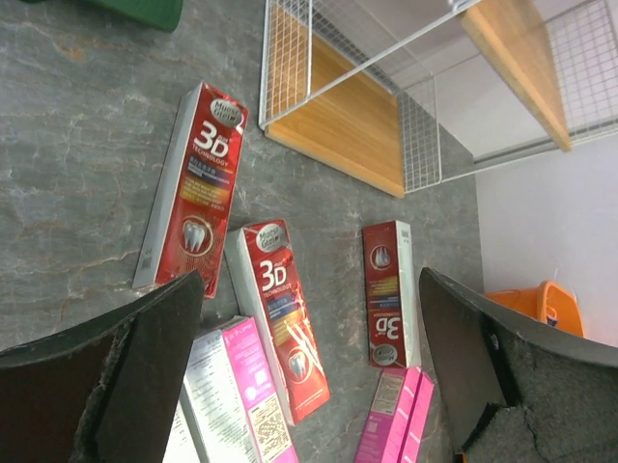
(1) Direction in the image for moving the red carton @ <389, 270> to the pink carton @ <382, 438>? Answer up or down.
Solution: down
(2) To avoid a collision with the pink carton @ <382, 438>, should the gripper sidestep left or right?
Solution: left
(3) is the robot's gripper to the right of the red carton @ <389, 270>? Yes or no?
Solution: no
